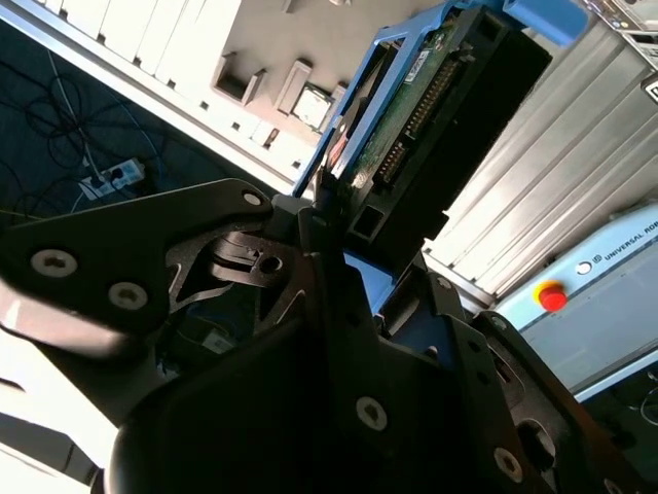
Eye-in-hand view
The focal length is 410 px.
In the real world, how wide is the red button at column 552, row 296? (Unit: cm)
3.0

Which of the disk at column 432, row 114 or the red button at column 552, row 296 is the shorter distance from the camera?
disk

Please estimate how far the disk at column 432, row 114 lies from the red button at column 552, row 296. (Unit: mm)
446

